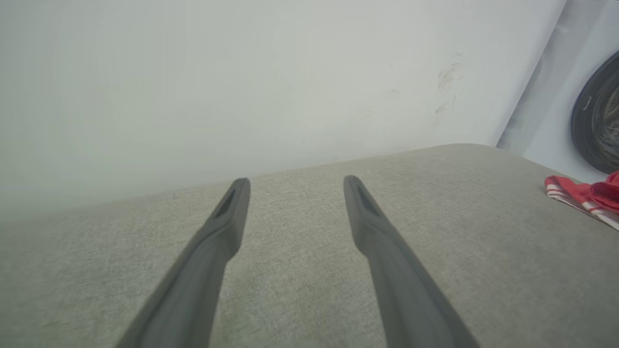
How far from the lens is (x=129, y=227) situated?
7.81 inches

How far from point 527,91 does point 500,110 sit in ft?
0.342

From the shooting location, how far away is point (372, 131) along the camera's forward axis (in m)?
0.585

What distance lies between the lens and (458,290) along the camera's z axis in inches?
6.44

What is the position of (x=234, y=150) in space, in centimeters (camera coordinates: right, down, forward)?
(-13.5, -2.7, 43.6)

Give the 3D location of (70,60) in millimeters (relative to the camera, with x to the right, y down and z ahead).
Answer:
(-295, -129, 281)

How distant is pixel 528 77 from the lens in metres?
0.771

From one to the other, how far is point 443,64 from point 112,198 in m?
0.761

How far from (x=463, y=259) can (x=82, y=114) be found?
1.540 feet

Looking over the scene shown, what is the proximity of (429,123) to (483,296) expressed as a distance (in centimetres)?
59.5

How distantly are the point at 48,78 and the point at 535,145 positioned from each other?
123.4 centimetres

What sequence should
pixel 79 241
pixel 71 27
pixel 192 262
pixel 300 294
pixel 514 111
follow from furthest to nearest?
pixel 514 111, pixel 71 27, pixel 79 241, pixel 300 294, pixel 192 262

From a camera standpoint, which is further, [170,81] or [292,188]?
[170,81]

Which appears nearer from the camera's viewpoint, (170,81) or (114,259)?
(114,259)

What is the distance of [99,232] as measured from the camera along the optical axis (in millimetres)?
191

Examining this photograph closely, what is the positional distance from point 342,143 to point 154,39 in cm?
39.3

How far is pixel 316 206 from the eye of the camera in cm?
24.1

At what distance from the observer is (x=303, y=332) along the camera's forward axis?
0.432ft

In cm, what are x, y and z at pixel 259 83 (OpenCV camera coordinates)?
(-8.3, -13.9, 40.5)

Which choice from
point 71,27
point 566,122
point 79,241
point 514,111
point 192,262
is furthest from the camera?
point 514,111

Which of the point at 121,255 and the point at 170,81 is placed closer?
the point at 121,255

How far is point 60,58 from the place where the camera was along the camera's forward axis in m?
0.276

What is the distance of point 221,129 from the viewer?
1.342ft
